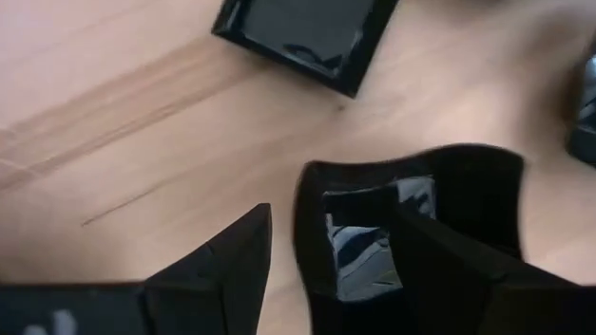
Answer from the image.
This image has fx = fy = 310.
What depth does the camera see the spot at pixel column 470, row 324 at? 63 millimetres
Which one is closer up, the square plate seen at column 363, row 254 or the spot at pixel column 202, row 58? the square plate seen at column 363, row 254
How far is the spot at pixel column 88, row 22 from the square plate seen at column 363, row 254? 146 millimetres
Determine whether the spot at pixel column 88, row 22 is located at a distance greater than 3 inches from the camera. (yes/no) yes
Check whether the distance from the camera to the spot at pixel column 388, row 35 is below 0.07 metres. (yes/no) no
